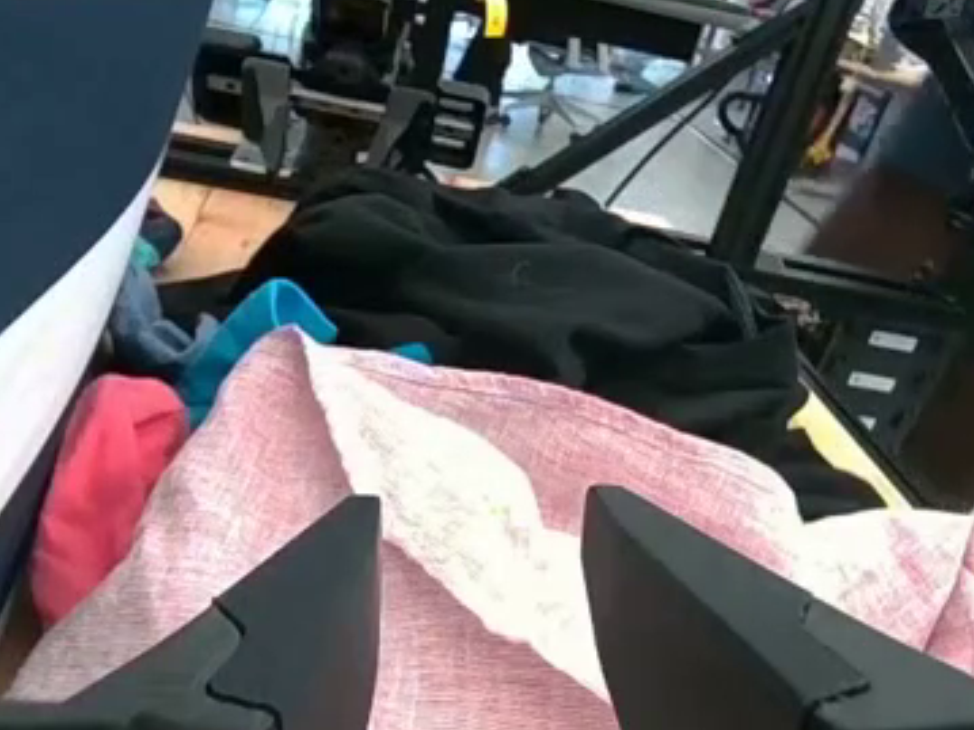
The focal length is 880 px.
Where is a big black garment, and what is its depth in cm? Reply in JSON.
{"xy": [543, 291], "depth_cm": 40.1}
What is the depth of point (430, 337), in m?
0.374
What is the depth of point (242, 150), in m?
0.751
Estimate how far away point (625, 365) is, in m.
0.412
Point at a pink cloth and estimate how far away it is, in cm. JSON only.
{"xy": [126, 430], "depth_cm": 30.8}
